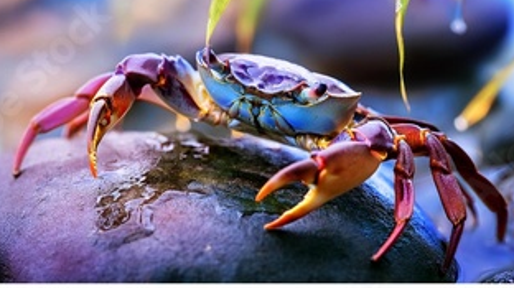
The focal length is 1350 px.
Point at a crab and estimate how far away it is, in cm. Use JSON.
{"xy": [280, 120], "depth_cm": 39.9}
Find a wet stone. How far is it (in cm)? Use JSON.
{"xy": [173, 221], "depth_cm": 37.3}
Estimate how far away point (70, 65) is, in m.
0.535
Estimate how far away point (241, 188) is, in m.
0.390
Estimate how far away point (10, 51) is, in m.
0.526
